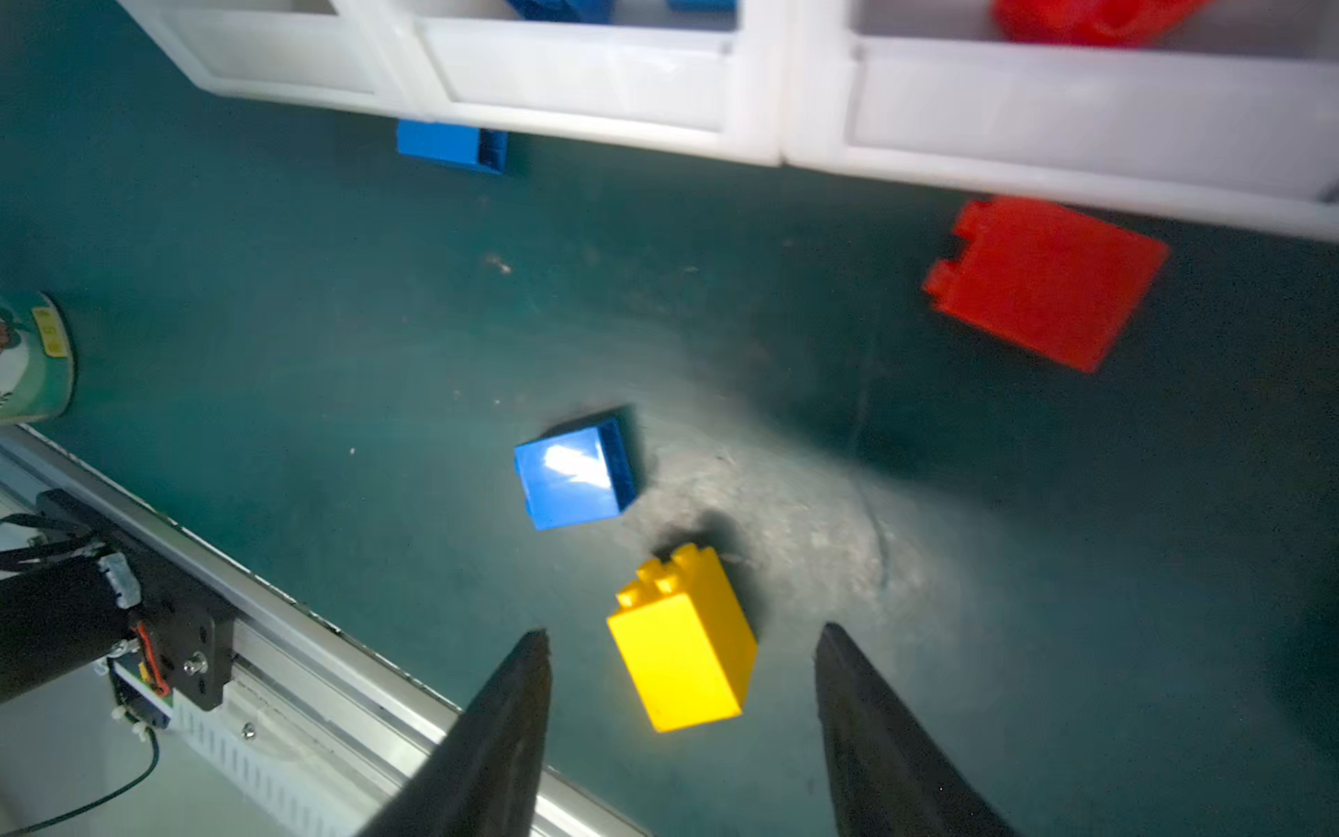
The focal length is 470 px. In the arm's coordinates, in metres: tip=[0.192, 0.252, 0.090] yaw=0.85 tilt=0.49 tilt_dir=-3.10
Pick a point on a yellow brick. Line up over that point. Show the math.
Yellow brick: pixel (681, 632)
Spot straight below the gripper: (744, 511)
Error right in the image ≈ -0.014 m
Error up in the image ≈ -0.028 m
Image right, in the arm's axes = (cos(yaw), sin(yaw)) = (cos(0.85), sin(0.85)) = (0.660, 0.751)
Image up, in the arm's axes = (-sin(yaw), cos(yaw)) = (-0.751, 0.660)
Move = error right × image right + error up × image up = -0.014 × (0.660, 0.751) + (-0.028) × (-0.751, 0.660) = (0.012, -0.029) m
New position = tip + move = (0.192, 0.252) + (0.012, -0.029) = (0.204, 0.223) m
Length of the move = √(0.012² + (-0.029)²) = 0.031 m
Lined up already (within 0.02 m)? 0.031 ≥ 0.02, so no
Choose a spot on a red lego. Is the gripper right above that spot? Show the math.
Red lego: pixel (1048, 280)
Spot straight below the gripper: (744, 511)
Error right in the image ≈ 0.080 m
Error up in the image ≈ 0.071 m
Image right, in the arm's axes = (cos(yaw), sin(yaw)) = (cos(0.85), sin(0.85)) = (0.660, 0.751)
Image up, in the arm's axes = (-sin(yaw), cos(yaw)) = (-0.751, 0.660)
Move = error right × image right + error up × image up = 0.080 × (0.660, 0.751) + 0.071 × (-0.751, 0.660) = (-0.001, 0.107) m
New position = tip + move = (0.192, 0.252) + (-0.001, 0.107) = (0.191, 0.359) m
Length of the move = √((-0.001)² + 0.107²) = 0.107 m
Lined up (within 0.02 m)? 0.107 ≥ 0.02, so no
